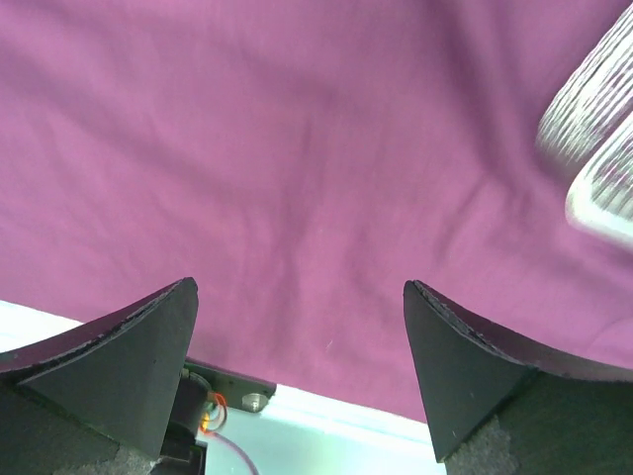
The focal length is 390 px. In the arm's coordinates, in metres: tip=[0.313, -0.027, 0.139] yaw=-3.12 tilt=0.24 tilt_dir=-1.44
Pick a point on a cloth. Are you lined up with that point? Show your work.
Cloth: pixel (304, 155)
Spot straight below the gripper: (314, 152)
Offset right in the picture ≈ -0.007 m
Offset up in the picture ≈ -0.003 m
Picture right, in the arm's axes = (cos(yaw), sin(yaw)) = (cos(-3.12), sin(-3.12)) = (-1.000, -0.022)
Picture up, in the arm's axes = (-sin(yaw), cos(yaw)) = (0.022, -1.000)
Move = offset right × picture right + offset up × picture up = -0.007 × (-1.000, -0.022) + (-0.003) × (0.022, -1.000) = (0.007, 0.003) m
New position = tip + move = (0.313, -0.027) + (0.007, 0.003) = (0.320, -0.024) m
Distance to move = √(0.007² + 0.003²) = 0.008 m
Lined up (within 0.02 m)? 0.008 < 0.02, so yes
